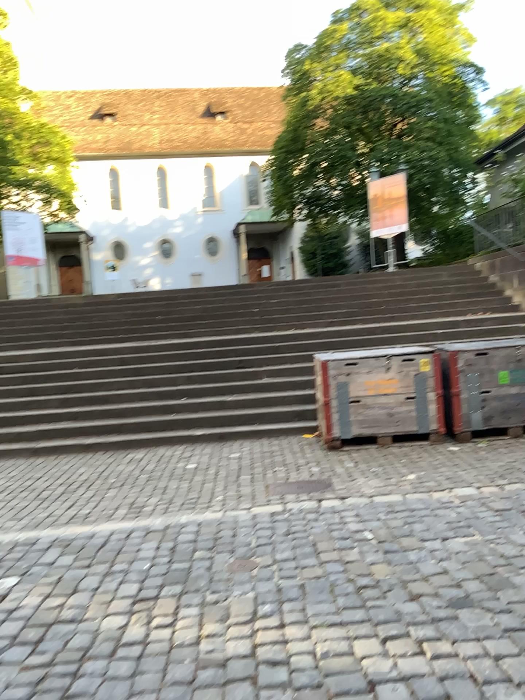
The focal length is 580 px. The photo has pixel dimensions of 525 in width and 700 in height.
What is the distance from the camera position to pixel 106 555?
3.78 metres

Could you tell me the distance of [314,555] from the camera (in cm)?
353

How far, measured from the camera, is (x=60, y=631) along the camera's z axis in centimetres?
280

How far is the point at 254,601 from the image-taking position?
296 cm

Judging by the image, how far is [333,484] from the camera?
498cm

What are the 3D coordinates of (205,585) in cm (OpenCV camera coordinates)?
(-31, 134, 321)

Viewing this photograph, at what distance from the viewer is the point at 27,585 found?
3.37m

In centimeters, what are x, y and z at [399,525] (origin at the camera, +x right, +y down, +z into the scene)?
(92, 122, 388)

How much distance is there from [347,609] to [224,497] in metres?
2.23

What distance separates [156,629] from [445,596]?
4.59 feet

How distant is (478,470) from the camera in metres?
4.87

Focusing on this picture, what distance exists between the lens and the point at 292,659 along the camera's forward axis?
236 centimetres

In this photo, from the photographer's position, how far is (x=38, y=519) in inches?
180

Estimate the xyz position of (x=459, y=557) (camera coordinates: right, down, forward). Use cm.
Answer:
(111, 121, 327)
